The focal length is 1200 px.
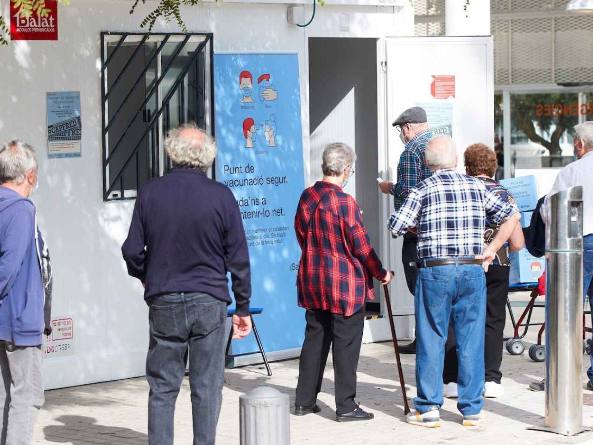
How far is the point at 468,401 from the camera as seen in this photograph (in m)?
7.25

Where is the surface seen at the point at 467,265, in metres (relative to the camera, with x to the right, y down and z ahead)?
(1.01, 0.25, 7.08)

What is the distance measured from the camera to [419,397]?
7290 millimetres

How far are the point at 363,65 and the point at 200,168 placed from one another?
5.52 m

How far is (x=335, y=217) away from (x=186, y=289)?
1.84 meters

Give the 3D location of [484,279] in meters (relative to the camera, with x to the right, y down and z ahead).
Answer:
(1.12, 0.34, 7.19)

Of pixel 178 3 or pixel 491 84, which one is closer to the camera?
pixel 178 3

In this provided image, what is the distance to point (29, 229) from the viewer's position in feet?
18.9

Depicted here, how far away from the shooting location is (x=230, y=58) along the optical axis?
9294 millimetres

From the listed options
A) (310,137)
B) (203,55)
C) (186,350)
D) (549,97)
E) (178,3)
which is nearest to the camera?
(186,350)

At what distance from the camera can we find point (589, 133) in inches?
324

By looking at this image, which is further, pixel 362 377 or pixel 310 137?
pixel 310 137

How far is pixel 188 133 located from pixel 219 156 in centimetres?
344

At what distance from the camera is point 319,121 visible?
1137cm

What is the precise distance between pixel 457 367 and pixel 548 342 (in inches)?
45.9

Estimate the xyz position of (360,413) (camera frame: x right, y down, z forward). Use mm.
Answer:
(398, 1187, 7463)

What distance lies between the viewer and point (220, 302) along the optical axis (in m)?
5.76

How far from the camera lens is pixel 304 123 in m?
9.90

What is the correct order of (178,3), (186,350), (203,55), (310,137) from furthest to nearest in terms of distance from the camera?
(310,137)
(203,55)
(178,3)
(186,350)

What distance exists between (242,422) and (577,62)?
19159 mm

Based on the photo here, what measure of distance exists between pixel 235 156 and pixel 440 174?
8.62 ft

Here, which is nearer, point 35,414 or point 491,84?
point 35,414

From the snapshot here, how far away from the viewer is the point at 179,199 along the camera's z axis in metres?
5.65
